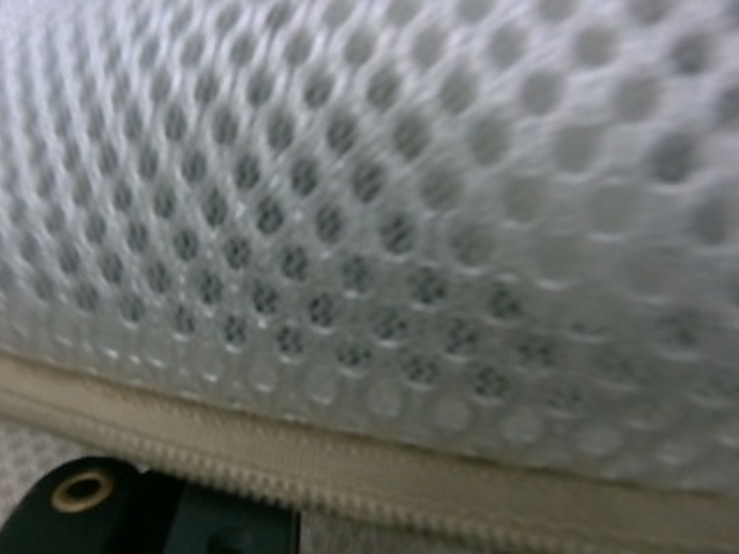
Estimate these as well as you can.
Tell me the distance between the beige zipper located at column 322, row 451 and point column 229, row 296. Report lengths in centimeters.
2.4 cm
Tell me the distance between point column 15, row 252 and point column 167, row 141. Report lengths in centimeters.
2.9 cm
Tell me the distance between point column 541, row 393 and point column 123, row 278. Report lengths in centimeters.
5.7 cm
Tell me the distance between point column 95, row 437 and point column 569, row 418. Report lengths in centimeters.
6.4 cm
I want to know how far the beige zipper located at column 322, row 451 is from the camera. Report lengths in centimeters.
6.6 cm
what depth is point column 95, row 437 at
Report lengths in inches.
2.7 in
